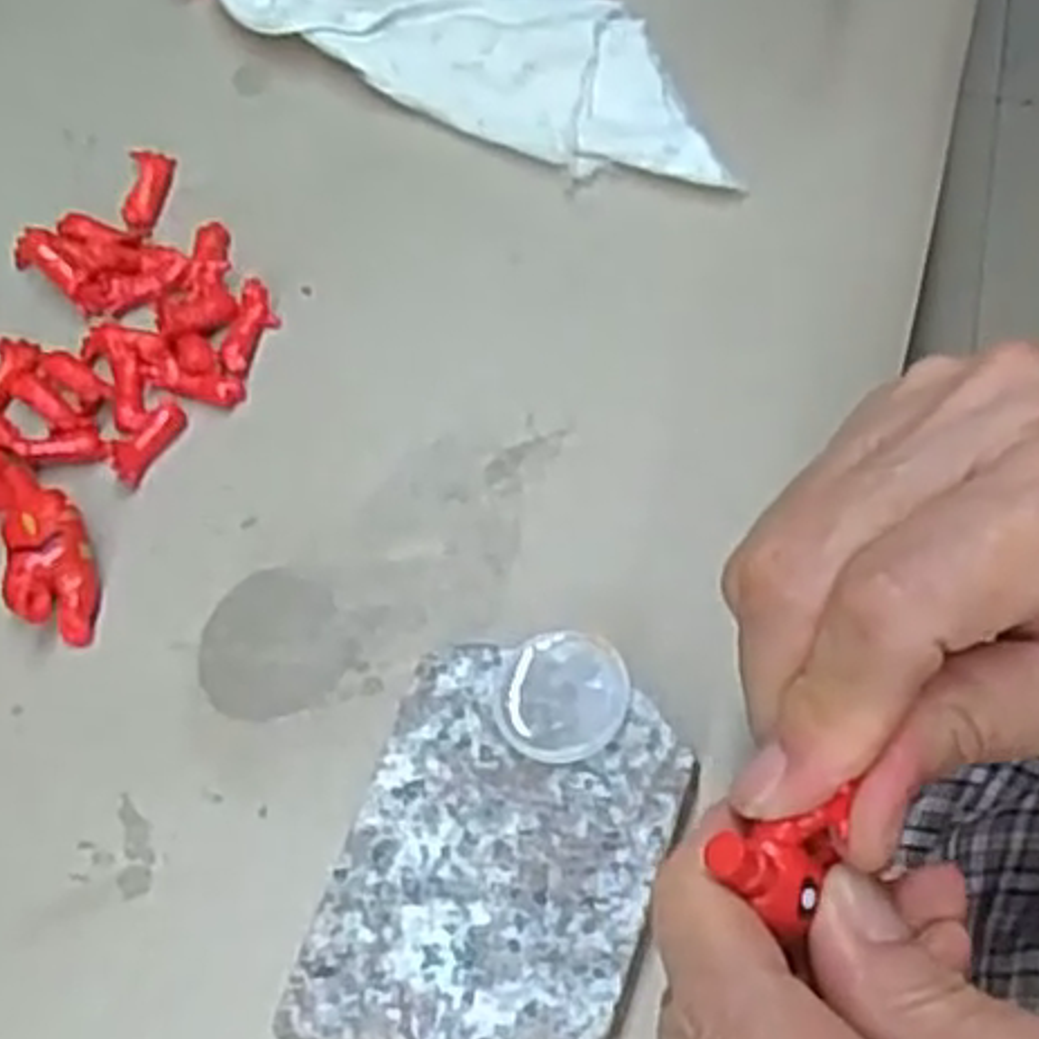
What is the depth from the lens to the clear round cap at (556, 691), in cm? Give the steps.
Edge pixels: (498, 696), (634, 695)
Actual size parallel to the image plane: about 2.7 cm
Apparent size = sqrt((634 - 498)^2 + (696 - 695)^2) = 136 px
Focal length: about 1400 px
Depth = focal length * actual size / apparent size = 1400 * 2.7 / 136 = 27.8 cm
